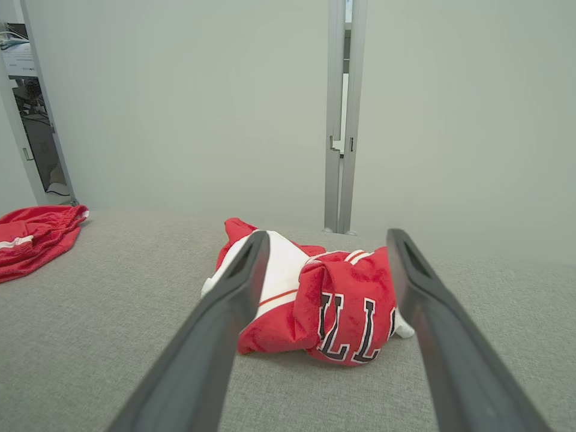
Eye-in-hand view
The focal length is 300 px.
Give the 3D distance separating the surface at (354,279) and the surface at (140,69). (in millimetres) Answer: 924
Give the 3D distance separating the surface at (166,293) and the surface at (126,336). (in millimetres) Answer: 67
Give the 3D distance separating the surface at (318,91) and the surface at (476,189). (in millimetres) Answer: 457
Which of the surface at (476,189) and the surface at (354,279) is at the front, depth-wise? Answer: surface at (354,279)
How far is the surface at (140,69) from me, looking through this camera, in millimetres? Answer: 886
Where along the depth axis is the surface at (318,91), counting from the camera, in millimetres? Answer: 731
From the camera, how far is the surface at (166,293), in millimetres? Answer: 372
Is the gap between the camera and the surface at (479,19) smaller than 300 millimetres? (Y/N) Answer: N
